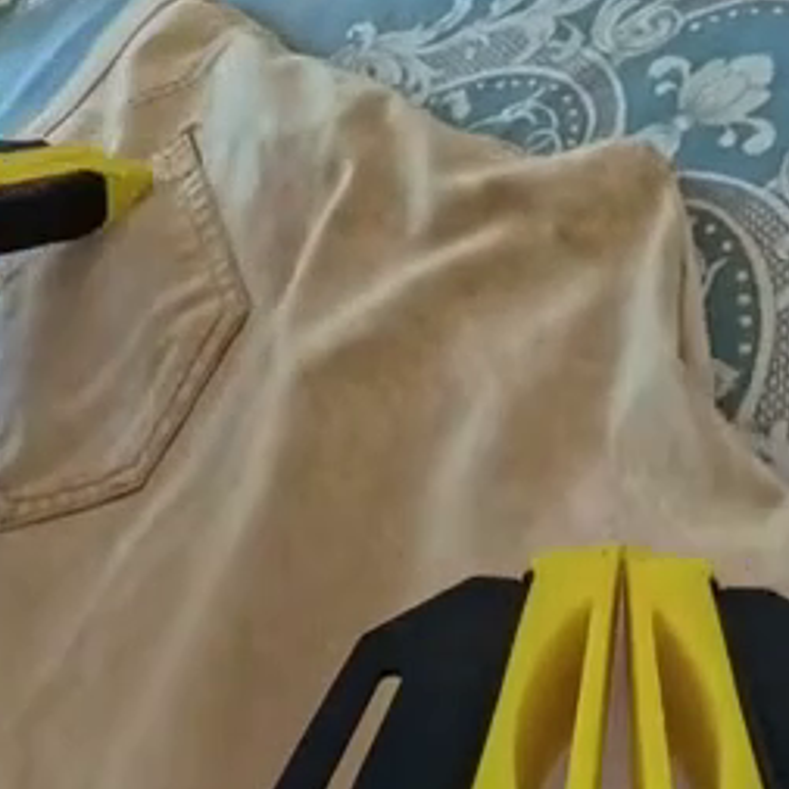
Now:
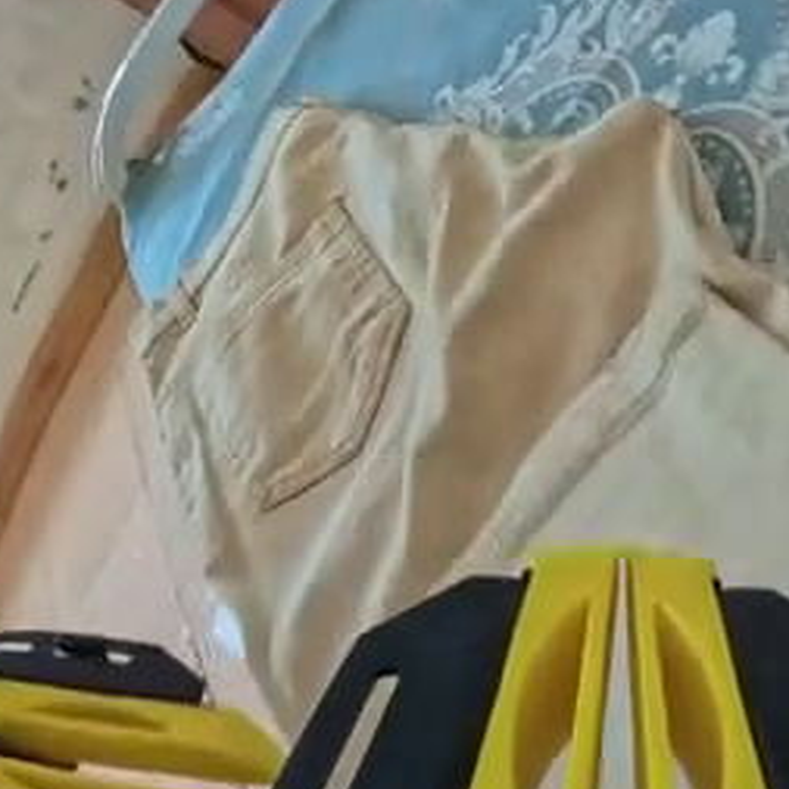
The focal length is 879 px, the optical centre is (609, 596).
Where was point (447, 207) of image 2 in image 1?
[341, 196]
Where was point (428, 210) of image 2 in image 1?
[313, 190]
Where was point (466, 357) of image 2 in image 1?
[311, 412]
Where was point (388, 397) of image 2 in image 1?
[192, 426]
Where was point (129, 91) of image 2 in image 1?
out of view
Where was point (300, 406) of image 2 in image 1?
[77, 398]
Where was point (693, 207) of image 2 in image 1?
[679, 320]
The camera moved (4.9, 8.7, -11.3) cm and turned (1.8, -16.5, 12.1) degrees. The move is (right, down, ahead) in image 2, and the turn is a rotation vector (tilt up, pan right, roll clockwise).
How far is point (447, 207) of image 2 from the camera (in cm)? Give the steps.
In image 1: (341, 196)
Lens distortion: too large to triangulate
Depth by eye ≈ 48.7 cm
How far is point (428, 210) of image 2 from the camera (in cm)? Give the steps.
In image 1: (313, 190)
Lens distortion: too large to triangulate
Depth by eye ≈ 50.4 cm
